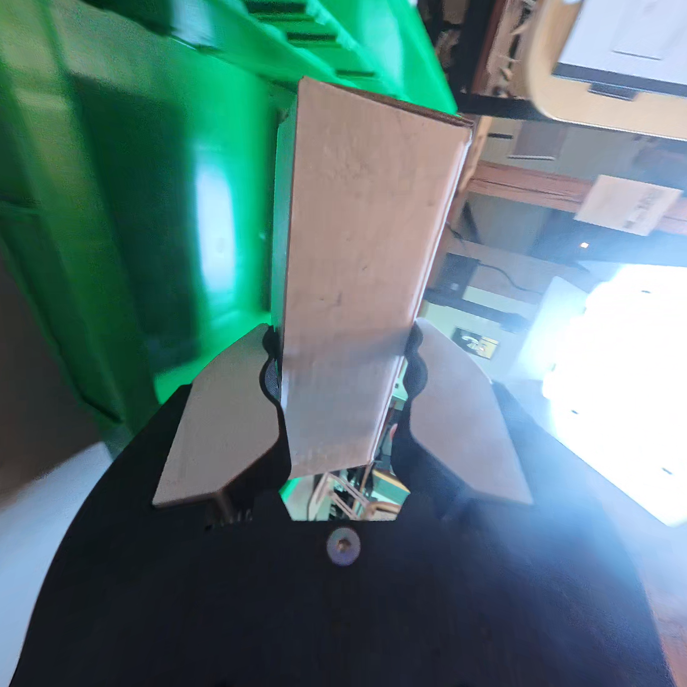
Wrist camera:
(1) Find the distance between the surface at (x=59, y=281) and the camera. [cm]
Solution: Maybe 8.2 cm.
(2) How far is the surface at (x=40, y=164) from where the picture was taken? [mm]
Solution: Looks like 68 mm.
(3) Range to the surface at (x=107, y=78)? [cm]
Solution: Looks like 11.0 cm.
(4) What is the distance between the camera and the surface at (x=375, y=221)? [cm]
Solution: 9.1 cm, roughly.
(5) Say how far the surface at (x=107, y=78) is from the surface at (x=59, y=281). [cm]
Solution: I get 8.8 cm.
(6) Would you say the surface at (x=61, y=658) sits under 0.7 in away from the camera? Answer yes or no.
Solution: no
